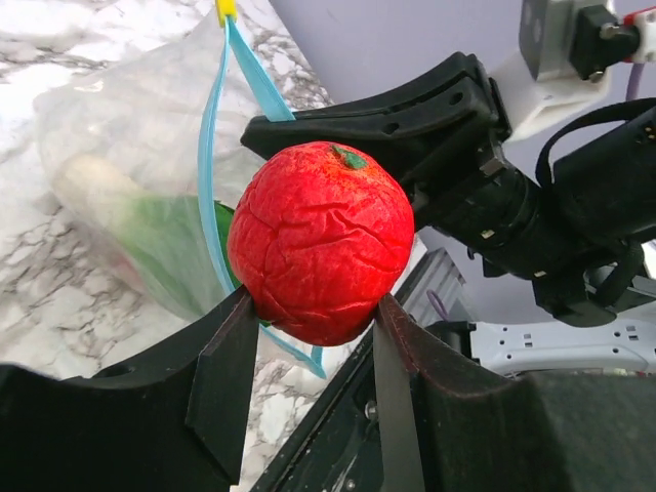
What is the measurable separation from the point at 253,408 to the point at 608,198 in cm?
39.2

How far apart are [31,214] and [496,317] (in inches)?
31.88

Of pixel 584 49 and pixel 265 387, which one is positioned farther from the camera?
pixel 265 387

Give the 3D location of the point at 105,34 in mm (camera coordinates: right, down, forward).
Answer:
(-272, -261, 479)

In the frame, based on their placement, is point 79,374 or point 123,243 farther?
point 79,374

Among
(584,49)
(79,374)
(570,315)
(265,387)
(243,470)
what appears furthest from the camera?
(265,387)

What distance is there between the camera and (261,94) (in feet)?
0.66

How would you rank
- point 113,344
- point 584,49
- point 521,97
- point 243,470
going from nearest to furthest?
point 584,49, point 521,97, point 113,344, point 243,470

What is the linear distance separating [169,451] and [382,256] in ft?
0.27

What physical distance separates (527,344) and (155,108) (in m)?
0.53

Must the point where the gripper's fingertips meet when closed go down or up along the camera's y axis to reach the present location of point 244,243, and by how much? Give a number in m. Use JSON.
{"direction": "up", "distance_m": 0.021}

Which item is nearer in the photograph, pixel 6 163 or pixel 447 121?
pixel 447 121

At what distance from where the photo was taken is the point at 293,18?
2.457 ft

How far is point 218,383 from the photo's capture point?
0.306 feet

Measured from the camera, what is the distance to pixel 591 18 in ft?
0.51

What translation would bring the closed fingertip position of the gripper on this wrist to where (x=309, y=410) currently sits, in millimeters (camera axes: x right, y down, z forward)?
(-21, 179, 347)

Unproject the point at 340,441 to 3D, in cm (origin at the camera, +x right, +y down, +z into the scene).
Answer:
(1.3, 24.3, 51.1)

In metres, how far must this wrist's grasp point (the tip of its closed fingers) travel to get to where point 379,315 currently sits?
0.04

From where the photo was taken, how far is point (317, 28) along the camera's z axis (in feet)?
2.42

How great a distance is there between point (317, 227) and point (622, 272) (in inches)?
9.36

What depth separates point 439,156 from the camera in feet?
0.64

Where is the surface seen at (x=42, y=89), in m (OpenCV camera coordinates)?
(-0.297, -0.166, 0.409)

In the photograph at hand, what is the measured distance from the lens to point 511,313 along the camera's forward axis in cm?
82.7

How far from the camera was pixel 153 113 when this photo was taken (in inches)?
19.11

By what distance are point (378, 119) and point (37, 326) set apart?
336 mm

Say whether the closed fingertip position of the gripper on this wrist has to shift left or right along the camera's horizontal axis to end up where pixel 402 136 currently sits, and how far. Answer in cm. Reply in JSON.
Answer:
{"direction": "right", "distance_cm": 4.1}

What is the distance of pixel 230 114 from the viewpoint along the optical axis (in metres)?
0.56
